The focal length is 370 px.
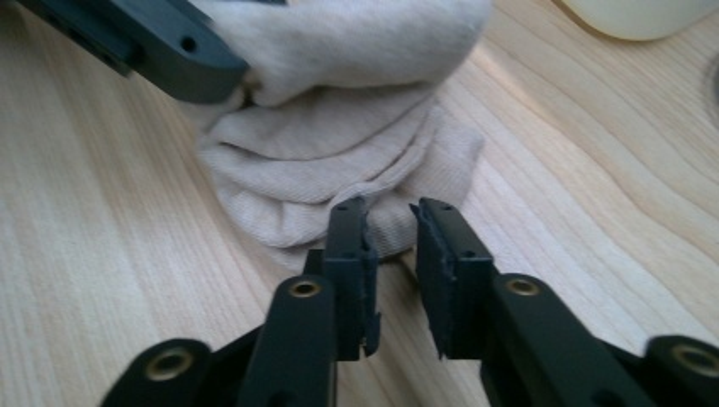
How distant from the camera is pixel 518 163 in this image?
12.4 cm

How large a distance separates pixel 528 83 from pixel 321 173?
0.09m

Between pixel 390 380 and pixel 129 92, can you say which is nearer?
pixel 390 380

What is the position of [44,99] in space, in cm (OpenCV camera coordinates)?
(-11.4, -3.8, 13.3)

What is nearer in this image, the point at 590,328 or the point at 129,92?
the point at 590,328

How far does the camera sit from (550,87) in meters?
0.14

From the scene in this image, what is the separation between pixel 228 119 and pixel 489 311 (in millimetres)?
76

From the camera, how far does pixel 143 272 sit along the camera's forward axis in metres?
0.11

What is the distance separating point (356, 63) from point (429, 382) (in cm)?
8.5

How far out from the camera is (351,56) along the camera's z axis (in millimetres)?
83

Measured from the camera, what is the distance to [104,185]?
0.12 metres

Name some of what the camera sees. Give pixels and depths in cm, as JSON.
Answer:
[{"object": "sock", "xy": [339, 160], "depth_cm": 9.9}]

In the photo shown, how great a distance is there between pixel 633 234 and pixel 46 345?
17.7 centimetres

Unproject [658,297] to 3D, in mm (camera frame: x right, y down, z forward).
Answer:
(89, 28, 109)

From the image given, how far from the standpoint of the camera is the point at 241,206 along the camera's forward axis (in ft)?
0.36

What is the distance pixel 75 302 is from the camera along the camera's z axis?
4.21 inches

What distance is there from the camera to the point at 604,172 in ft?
0.41

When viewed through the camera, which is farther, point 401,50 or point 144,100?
point 144,100
